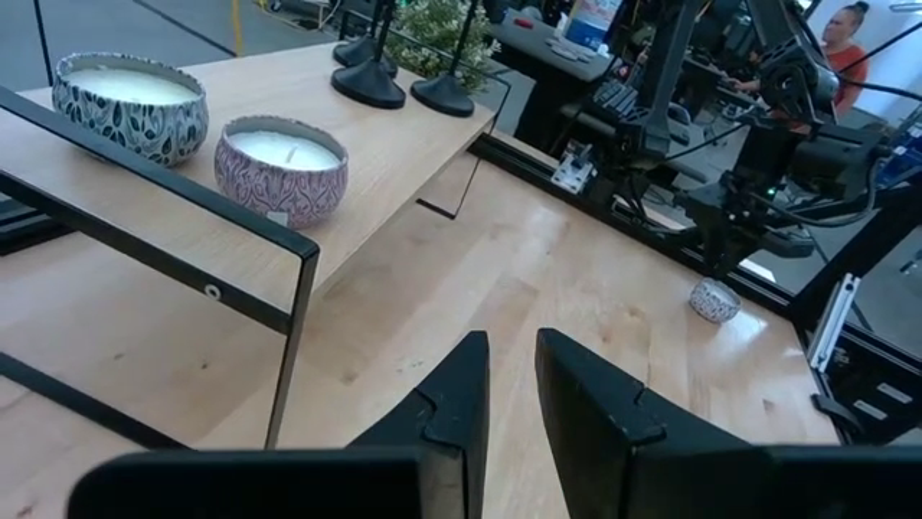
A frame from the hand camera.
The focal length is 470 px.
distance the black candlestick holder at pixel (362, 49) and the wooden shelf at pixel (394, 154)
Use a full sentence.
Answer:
The distance separating the black candlestick holder at pixel (362, 49) and the wooden shelf at pixel (394, 154) is roughly 18.9 cm.
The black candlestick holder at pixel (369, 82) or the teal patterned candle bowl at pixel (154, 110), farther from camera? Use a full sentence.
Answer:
Ranking the black candlestick holder at pixel (369, 82) and the teal patterned candle bowl at pixel (154, 110) by depth, the farther comes out as the black candlestick holder.
